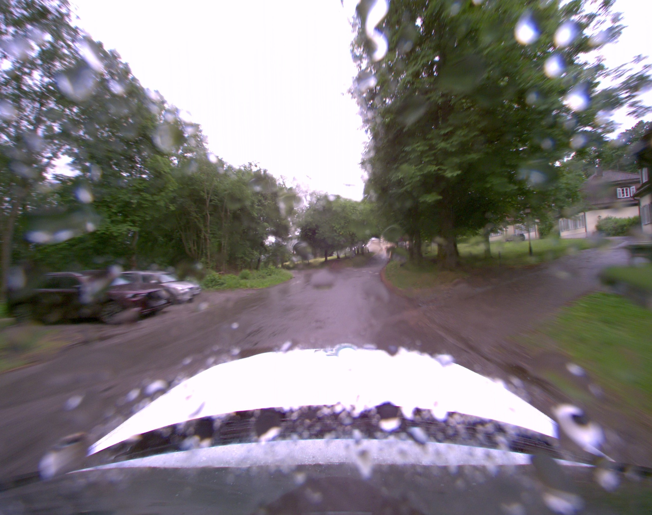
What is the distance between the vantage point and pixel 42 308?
7.88 metres

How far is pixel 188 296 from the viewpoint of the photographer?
11.2m

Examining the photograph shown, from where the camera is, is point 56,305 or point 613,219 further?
point 613,219

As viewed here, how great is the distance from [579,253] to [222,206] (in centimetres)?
3018

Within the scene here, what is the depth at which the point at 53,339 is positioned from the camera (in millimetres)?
6453

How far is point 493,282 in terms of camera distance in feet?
29.9

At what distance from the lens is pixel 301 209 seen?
57.3 m

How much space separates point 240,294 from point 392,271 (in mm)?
11367

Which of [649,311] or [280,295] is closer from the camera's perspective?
[649,311]

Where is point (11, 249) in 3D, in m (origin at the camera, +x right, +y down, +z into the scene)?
(-22.33, -0.49, 17.08)

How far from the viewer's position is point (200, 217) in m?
27.4

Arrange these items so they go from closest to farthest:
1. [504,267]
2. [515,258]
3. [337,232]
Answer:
[504,267] → [515,258] → [337,232]

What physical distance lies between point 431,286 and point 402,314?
4.29 metres

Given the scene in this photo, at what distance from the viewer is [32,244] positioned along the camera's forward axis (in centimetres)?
2503

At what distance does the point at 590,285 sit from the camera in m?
6.79

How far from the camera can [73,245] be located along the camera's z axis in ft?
61.0

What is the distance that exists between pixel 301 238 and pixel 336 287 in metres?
37.6

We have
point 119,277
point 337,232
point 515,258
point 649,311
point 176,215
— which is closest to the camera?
point 649,311

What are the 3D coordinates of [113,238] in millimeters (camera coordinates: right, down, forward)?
(-18626, -1494, 20905)

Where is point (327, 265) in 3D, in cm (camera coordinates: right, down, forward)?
(-52, 184, 4679)

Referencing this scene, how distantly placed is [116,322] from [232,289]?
909 centimetres

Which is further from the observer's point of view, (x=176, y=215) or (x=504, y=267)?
(x=176, y=215)

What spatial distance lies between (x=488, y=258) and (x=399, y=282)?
10.5 m
